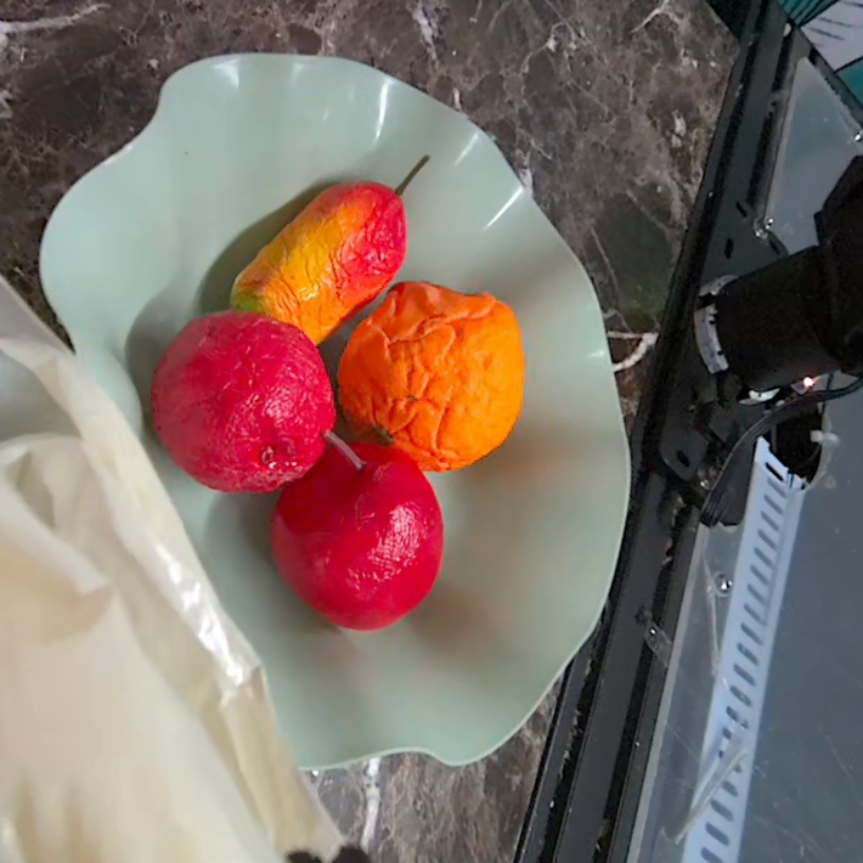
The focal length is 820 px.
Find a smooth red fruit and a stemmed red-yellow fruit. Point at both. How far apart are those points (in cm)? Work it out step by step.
Smooth red fruit: at (356, 537), depth ≈ 26.0 cm
Stemmed red-yellow fruit: at (325, 259), depth ≈ 28.9 cm
Offset across the image ≈ 8.9 cm
Depth offset = 28.9 - 26.0 = 2.9 cm
Straight-line distance = √(offset across the image² + depth offset²) = √(8.9² + 2.9²) = 9.4 cm
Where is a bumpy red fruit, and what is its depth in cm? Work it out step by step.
Location: (240, 400)
Opposite edges: (151, 402), (334, 402)
Apparent size = 334 - 151 = 183 px
Physical size ≈ 5.7 cm
Distance from the camera = focal length · physical size / apparent size = 820 · 5.7 / 183 = 25.5 cm
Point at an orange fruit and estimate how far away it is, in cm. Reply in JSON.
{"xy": [429, 376], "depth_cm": 28.2}
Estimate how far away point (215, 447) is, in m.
0.245
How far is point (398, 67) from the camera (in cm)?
39.6
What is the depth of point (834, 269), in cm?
38.9
